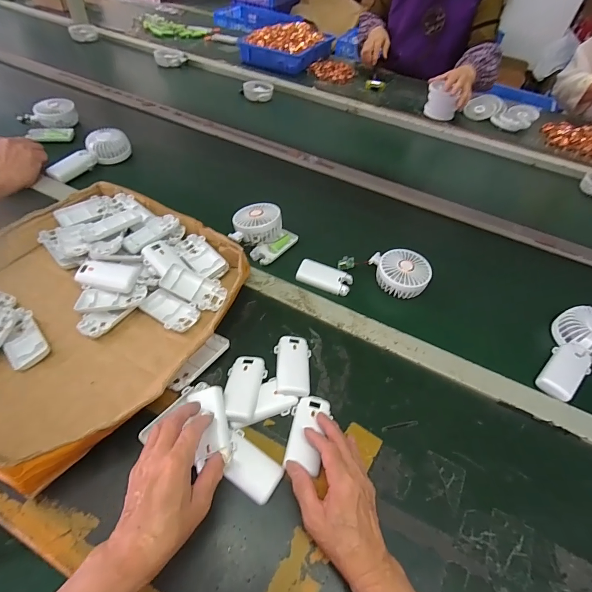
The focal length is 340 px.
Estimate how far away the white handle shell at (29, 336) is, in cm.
47.2
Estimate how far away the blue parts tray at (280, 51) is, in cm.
123.6
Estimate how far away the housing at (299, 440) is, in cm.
42.3
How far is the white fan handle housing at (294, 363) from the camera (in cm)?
48.6
